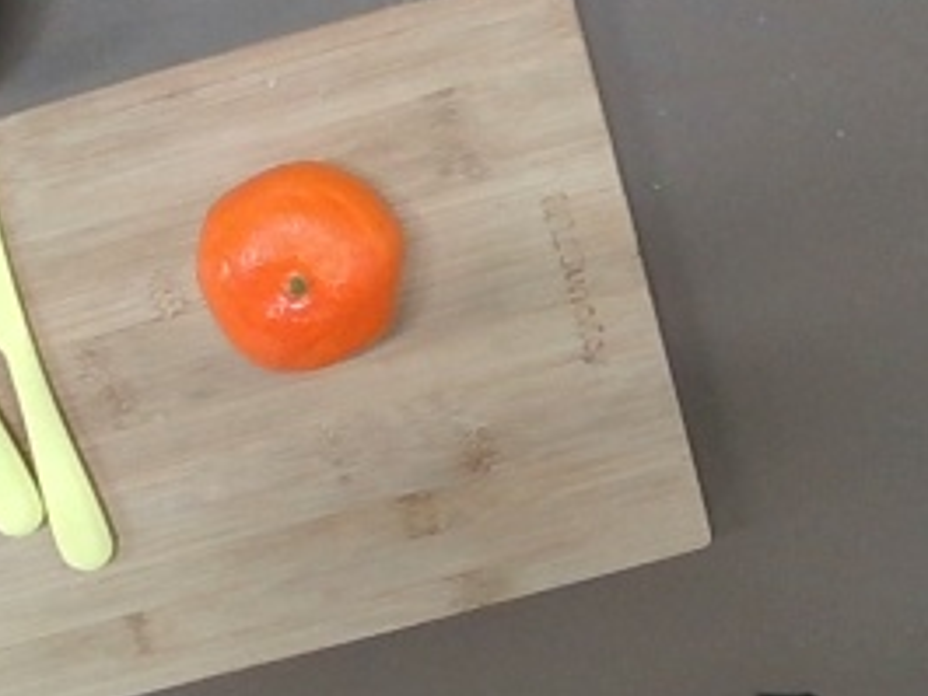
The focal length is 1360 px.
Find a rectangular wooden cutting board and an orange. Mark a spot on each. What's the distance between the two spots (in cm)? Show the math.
Rectangular wooden cutting board: pixel (488, 459), depth ≈ 53.7 cm
Orange: pixel (302, 250), depth ≈ 47.1 cm
Gap in the image plane ≈ 10.8 cm
Depth gap = 53.7 - 47.1 = 6.6 cm
Distance = sqrt(gap in the image plane^2 + depth gap^2) = sqrt(10.8^2 + 6.6^2) = 12.7 cm
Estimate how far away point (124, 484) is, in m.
0.54
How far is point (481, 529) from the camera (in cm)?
54.1
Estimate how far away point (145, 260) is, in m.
0.52
